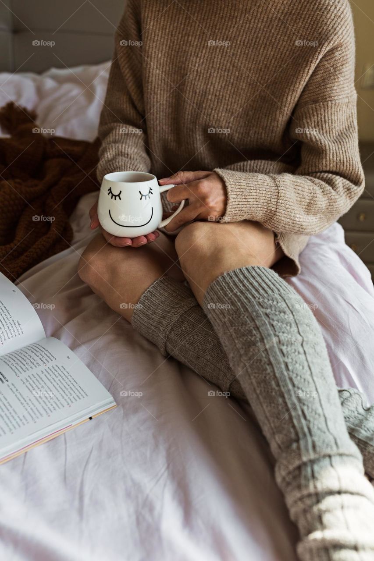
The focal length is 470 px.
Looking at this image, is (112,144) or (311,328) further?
(112,144)

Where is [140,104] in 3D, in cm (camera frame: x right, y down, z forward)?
(-10, -39, 105)

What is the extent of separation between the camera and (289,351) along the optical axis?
58 centimetres

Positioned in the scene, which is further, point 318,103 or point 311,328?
point 318,103

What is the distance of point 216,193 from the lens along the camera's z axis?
0.78 m

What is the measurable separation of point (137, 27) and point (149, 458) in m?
0.87

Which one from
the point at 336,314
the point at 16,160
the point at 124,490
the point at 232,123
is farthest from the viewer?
the point at 16,160

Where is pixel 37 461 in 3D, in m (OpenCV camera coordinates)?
(-0.18, 0.22, 0.59)

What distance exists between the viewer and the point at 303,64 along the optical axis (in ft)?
2.85

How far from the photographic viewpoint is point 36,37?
5.90 ft

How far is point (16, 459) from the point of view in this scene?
0.59 metres

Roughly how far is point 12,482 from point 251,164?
697 millimetres

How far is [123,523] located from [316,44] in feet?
2.71

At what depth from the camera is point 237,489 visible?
0.55 meters

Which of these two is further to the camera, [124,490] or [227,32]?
[227,32]

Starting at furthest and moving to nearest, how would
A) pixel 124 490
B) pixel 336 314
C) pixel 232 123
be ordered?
pixel 232 123, pixel 336 314, pixel 124 490

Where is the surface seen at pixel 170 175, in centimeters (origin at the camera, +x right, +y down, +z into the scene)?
(-4, -24, 108)

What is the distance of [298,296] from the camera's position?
0.67 meters

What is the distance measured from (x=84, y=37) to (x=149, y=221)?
4.38 feet

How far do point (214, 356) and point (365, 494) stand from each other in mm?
277

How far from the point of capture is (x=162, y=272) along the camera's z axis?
0.85 meters

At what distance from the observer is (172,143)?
41.4 inches

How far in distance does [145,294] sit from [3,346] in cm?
24
